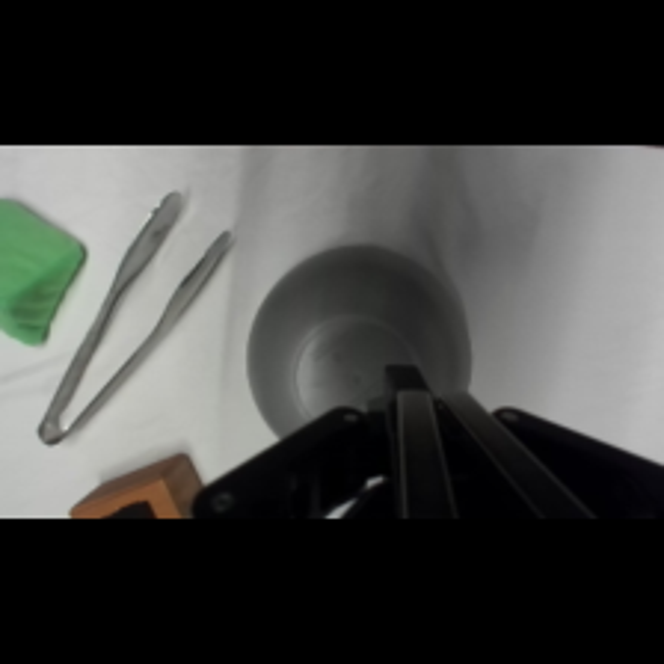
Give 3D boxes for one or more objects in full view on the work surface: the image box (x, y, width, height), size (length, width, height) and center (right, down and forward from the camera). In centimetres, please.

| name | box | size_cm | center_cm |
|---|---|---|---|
| metal tongs | [39, 193, 192, 252] | [23.2, 5.7, 2.1] | [-16.4, 0.4, 28.4] |

